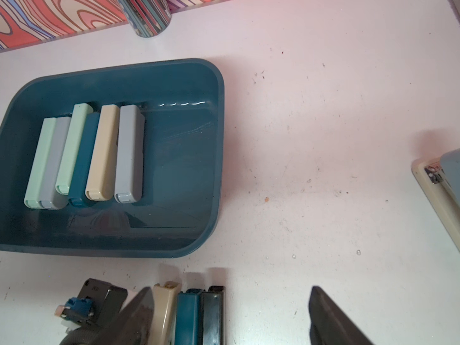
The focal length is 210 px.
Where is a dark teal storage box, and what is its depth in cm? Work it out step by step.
Pixel: (164, 226)
Edges: (94, 256), (98, 69)
Span in pixels = √((98 − 94)² + (256 − 69)²) = 187 px
Real span ≈ 25.5 cm
Distance from the camera = focal length × real span ÷ span in pixels = 210 × 25.5 ÷ 187 = 28.6 cm
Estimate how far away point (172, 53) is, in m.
0.405
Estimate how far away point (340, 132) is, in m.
0.308
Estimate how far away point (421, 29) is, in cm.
33.4
